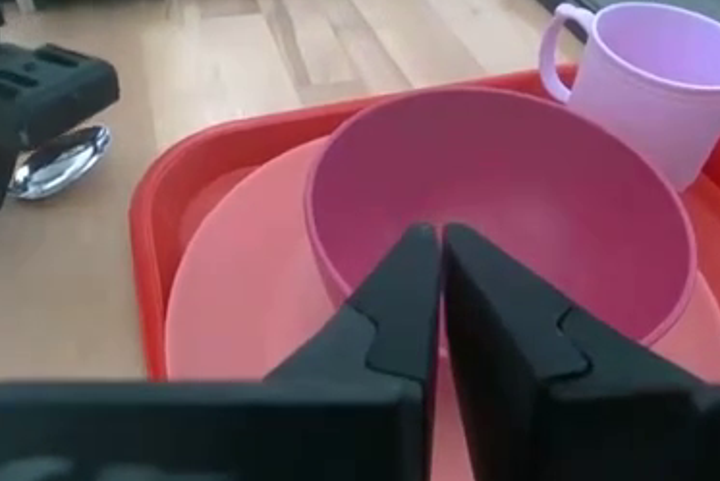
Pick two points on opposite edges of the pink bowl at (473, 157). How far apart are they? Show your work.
Physical span ≈ 15.0 cm
Edges: (308, 183), (691, 232)
Span in the image = √((691 - 308)² + (232 - 183)²) = 386 px
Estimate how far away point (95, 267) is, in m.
0.307
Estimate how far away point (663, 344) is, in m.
0.283
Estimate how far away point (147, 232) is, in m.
0.297
